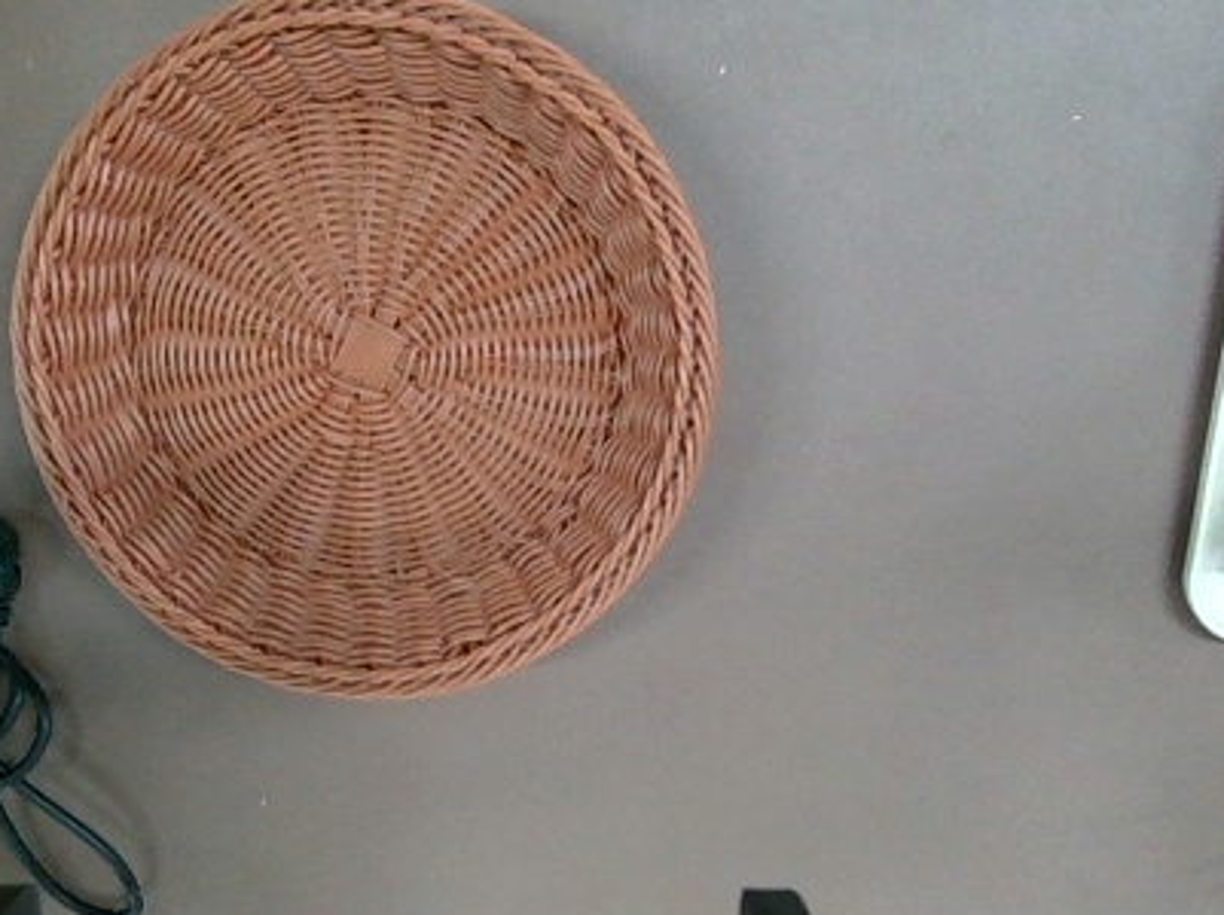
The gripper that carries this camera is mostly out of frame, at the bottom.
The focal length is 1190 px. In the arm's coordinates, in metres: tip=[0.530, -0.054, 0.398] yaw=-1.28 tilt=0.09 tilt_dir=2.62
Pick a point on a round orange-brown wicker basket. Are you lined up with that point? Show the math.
Round orange-brown wicker basket: pixel (367, 315)
Going straight down, the gripper lands at: (513, 450)
Gap right in the image ≈ -0.065 m
Gap up in the image ≈ 0.060 m
Image right, in the arm's axes = (cos(yaw), sin(yaw)) = (cos(-1.28), sin(-1.28)) = (0.287, -0.958)
Image up, in the arm's axes = (-sin(yaw), cos(yaw)) = (0.958, 0.287)
Move = gap right × image right + gap up × image up = -0.065 × (0.287, -0.958) + 0.060 × (0.958, 0.287) = (0.039, 0.079) m
New position = tip + move = (0.530, -0.054) + (0.039, 0.079) = (0.569, 0.025) m
Distance to move = √(0.039² + 0.079²) = 0.088 m
Lined up (within 0.02 m)? 0.088 ≥ 0.02, so no
